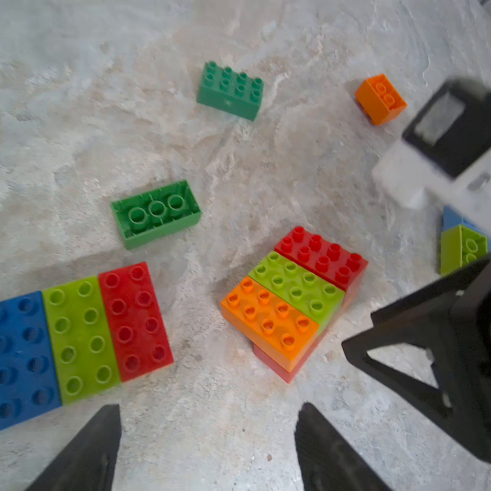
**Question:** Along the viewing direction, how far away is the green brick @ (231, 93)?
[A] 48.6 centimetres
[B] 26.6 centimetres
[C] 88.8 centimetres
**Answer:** [B] 26.6 centimetres

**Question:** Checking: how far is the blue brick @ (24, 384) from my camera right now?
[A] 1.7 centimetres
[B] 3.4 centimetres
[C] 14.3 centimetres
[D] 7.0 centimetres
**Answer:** [C] 14.3 centimetres

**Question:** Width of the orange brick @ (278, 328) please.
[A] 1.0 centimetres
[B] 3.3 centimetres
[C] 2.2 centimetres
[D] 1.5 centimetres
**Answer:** [B] 3.3 centimetres

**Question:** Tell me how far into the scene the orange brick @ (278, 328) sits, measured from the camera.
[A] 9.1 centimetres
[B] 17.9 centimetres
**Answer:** [B] 17.9 centimetres

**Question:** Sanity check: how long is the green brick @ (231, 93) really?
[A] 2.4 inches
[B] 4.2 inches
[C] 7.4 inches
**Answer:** [A] 2.4 inches

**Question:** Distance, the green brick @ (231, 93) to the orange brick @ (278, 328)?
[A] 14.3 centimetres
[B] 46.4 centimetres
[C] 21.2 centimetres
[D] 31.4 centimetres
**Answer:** [C] 21.2 centimetres

